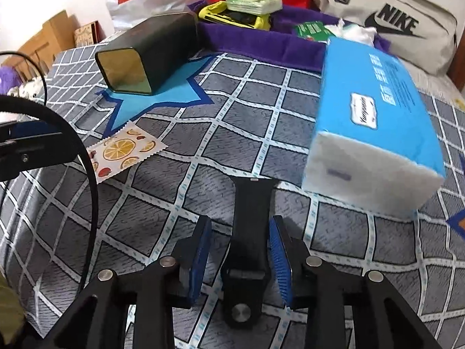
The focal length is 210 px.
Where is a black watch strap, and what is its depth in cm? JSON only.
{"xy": [250, 243], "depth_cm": 11.4}
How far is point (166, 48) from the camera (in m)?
0.196
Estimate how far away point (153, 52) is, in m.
0.181
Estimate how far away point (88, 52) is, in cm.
29.7
